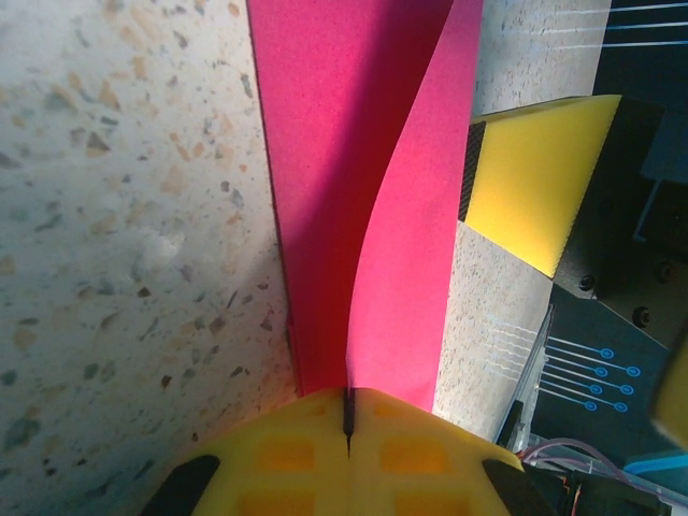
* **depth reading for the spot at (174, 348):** 2.5 inches
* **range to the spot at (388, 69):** 3.5 inches
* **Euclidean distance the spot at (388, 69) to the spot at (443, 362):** 5.7 inches
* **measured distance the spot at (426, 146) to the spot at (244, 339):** 2.6 inches
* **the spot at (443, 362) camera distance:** 7.8 inches
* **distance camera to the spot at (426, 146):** 4.2 inches
